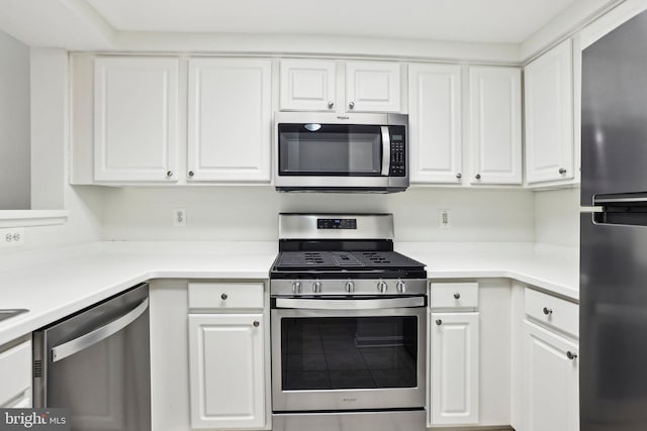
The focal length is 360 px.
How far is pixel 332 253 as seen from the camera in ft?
7.02

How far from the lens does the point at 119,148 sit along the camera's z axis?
1.98 meters

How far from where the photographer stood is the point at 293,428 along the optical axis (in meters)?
1.68

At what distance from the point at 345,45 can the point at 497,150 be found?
3.45 ft

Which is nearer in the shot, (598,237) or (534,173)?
(598,237)

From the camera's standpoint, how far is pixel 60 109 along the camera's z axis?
1938 millimetres

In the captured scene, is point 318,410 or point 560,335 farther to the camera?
point 318,410

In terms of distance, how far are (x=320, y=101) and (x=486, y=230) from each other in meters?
1.37

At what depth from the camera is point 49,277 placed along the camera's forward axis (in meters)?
1.49

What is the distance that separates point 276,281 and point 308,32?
4.39 feet

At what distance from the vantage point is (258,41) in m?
1.96

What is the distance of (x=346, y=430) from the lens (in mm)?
1693

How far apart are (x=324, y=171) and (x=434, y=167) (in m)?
0.64

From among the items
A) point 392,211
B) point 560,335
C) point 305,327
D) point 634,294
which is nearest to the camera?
point 634,294

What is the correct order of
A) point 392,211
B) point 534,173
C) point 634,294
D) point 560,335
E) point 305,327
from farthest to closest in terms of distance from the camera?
point 392,211 > point 534,173 > point 305,327 > point 560,335 > point 634,294

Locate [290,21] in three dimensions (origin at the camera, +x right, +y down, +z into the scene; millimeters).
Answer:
(-169, -1000, 1854)

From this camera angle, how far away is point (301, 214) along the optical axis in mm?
2246

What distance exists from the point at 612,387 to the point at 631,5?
1.47 meters

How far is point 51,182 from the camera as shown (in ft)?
6.35

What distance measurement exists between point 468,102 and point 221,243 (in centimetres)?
171

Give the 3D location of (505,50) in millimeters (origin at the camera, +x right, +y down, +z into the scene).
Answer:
(1041, -940, 2055)

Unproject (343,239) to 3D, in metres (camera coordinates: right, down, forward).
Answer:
(0.12, 0.15, 2.25)

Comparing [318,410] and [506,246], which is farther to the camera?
[506,246]
